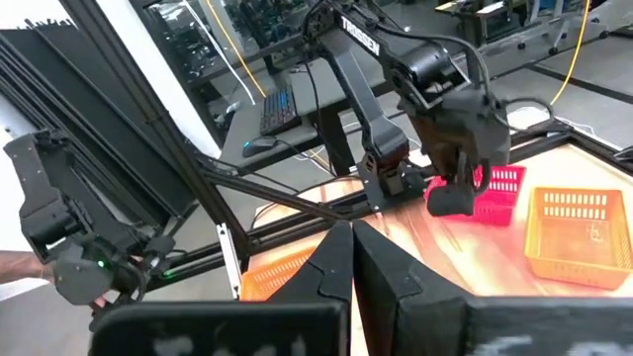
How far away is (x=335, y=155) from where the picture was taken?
1.009 metres

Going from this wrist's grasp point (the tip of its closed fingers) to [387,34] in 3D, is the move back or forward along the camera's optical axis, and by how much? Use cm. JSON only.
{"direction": "forward", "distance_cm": 35.3}

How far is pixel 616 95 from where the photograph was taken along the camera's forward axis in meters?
2.245

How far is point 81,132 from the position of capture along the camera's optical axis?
2.381m

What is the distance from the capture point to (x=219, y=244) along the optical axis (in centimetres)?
77.5

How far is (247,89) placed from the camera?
144.38 inches

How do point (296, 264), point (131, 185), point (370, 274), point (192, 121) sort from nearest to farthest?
point (370, 274) → point (296, 264) → point (131, 185) → point (192, 121)

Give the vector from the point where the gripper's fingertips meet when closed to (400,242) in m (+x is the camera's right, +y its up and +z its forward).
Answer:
(0.136, -0.103, 0.500)

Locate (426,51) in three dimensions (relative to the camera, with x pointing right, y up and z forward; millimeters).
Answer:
(136, 166, 419)

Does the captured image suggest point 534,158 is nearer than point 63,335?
Yes

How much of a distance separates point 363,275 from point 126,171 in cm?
304.0

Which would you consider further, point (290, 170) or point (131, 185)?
point (131, 185)

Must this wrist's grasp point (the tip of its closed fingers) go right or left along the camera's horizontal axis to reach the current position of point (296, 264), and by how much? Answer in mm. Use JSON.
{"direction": "left", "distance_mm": 60}

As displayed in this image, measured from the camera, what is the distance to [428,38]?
1.417 ft

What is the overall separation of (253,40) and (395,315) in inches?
162.19

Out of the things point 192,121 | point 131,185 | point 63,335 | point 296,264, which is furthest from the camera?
point 192,121

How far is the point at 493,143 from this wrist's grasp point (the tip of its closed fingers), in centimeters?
35.8

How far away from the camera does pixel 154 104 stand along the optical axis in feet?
1.810

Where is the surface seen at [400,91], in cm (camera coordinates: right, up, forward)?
(11.1, 12.5, 45.9)

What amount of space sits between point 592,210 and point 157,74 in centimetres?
354.1

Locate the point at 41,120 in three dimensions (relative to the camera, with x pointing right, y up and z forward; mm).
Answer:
(-1933, 402, 2183)

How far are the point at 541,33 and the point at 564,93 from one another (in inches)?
47.42

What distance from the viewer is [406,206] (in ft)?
2.259

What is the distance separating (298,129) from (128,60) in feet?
2.219

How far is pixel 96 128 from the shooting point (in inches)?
96.02

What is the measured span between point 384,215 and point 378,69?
1.981 feet

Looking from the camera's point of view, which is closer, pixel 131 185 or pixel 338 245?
pixel 338 245
